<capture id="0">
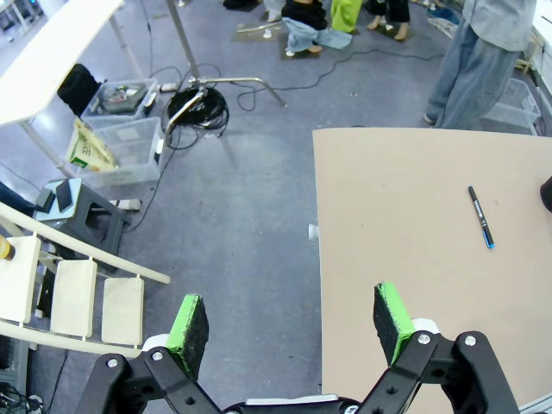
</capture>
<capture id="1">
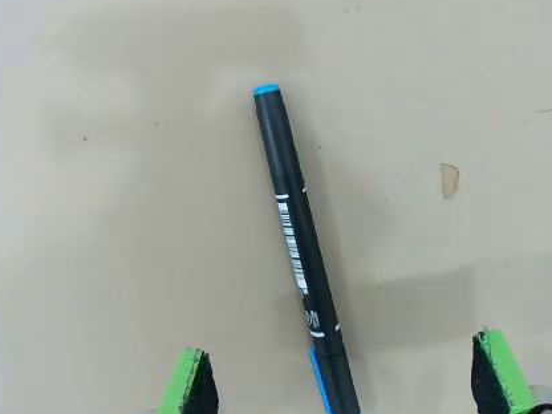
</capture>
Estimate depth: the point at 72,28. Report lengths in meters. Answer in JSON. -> {"value_m": 0.15}
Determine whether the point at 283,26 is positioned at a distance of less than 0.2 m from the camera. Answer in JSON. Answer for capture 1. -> {"value": true}
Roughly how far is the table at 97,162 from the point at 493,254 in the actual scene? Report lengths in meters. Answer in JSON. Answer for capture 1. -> {"value_m": 0.15}
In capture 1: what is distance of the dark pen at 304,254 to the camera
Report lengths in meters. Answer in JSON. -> {"value_m": 0.16}
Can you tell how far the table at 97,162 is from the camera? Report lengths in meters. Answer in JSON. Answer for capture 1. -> {"value_m": 0.16}
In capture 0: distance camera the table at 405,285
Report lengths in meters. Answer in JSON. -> {"value_m": 0.48}
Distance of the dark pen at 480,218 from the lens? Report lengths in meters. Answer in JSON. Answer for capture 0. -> {"value_m": 0.51}
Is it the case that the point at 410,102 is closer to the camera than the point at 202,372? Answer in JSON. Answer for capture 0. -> {"value": false}
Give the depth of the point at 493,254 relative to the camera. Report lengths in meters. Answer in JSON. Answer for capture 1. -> {"value_m": 0.17}
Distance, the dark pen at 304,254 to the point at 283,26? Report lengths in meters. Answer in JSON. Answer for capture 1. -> {"value_m": 0.08}
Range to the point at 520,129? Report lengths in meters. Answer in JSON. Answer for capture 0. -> {"value_m": 1.66}
